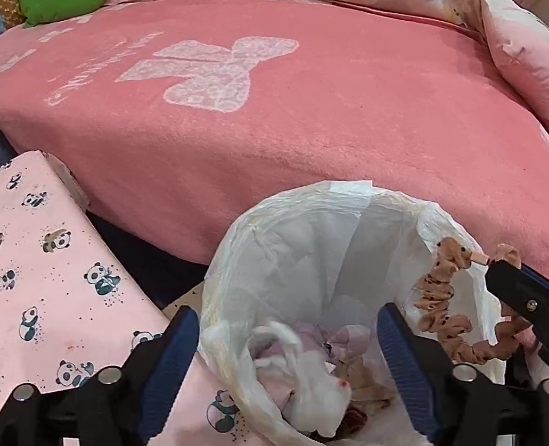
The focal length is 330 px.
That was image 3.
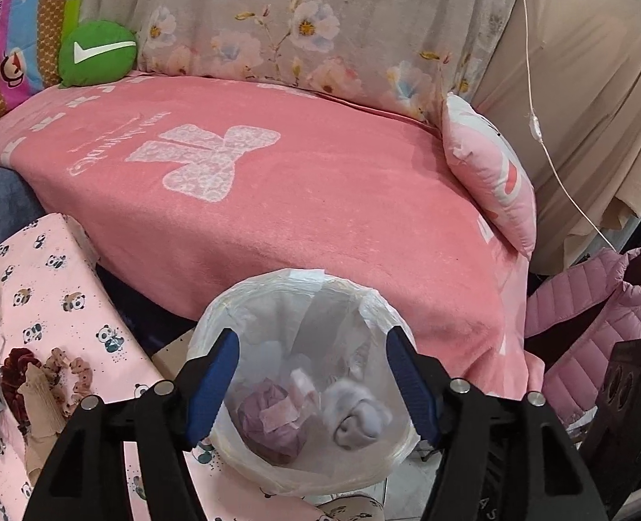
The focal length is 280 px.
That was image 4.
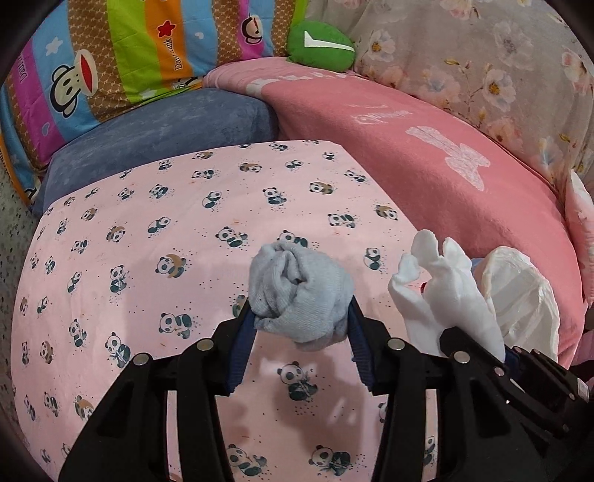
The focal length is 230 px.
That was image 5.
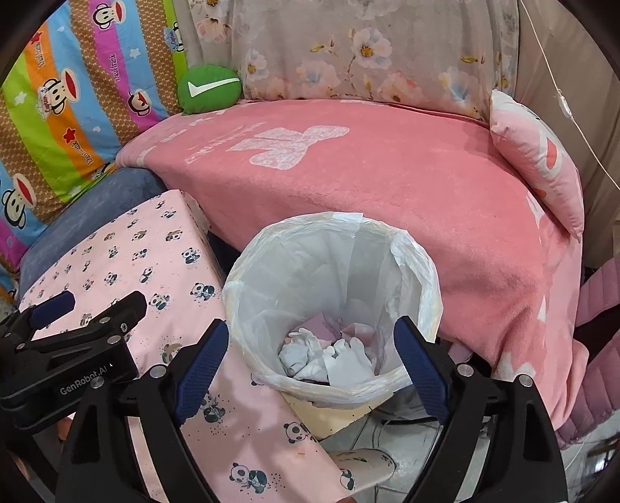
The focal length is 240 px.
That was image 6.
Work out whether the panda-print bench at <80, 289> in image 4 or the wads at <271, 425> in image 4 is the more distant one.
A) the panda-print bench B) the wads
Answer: B)
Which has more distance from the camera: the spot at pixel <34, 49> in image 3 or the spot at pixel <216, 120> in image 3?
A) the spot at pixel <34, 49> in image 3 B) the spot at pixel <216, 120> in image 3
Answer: A)
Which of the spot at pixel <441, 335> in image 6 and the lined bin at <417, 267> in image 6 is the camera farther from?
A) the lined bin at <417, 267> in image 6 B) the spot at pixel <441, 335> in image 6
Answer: B)
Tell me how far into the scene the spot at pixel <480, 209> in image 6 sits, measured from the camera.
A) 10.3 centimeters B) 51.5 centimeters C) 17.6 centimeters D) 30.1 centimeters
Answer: D)
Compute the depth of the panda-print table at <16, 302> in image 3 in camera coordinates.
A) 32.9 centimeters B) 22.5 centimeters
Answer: B)
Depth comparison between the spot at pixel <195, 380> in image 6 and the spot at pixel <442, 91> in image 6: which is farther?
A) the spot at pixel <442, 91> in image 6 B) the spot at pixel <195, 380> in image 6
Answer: A)
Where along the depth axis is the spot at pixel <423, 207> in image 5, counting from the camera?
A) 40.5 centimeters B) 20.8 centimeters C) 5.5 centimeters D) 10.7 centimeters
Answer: A)
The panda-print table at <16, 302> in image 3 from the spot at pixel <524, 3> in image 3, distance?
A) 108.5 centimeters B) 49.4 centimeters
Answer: A)
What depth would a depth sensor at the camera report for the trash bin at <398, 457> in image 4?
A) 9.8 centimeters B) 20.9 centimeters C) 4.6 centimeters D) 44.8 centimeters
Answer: B)
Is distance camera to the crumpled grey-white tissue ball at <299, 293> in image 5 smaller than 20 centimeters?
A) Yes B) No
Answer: A)
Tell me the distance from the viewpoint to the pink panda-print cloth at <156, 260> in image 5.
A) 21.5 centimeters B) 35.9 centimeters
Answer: A)
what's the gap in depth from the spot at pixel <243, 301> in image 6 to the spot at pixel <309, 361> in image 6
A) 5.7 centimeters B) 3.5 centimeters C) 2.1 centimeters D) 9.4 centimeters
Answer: D)
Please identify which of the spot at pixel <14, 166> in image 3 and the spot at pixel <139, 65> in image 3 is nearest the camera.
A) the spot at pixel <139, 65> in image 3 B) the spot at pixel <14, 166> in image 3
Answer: B)
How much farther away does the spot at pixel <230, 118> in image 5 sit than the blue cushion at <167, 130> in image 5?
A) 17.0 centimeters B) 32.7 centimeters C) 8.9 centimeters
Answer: C)
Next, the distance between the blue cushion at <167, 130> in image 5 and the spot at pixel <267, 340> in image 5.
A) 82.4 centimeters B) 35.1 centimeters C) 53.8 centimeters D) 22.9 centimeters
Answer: C)
